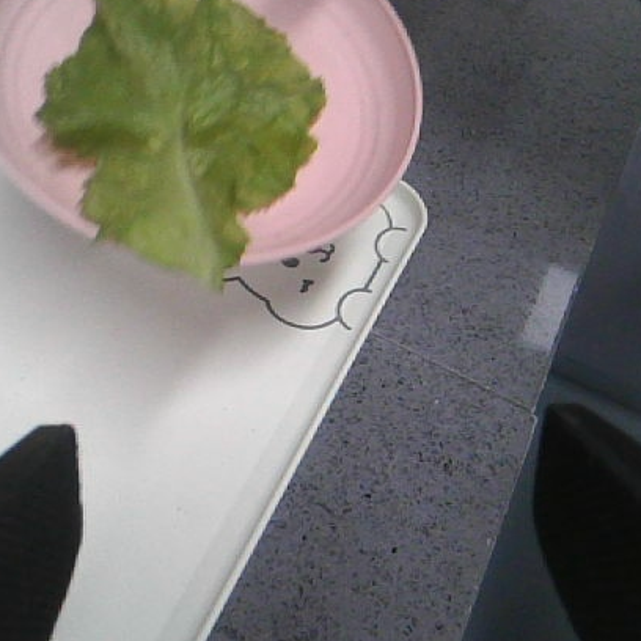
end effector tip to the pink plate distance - 11.9 inches
